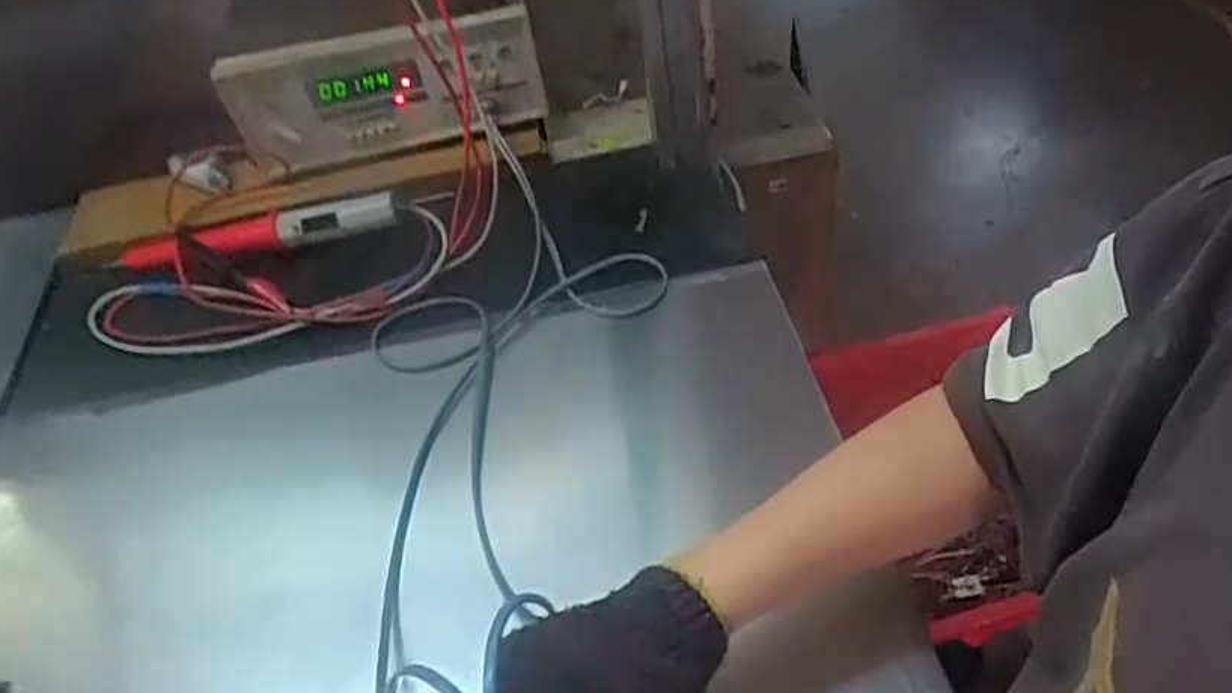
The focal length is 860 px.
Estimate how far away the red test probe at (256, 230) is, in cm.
77.0
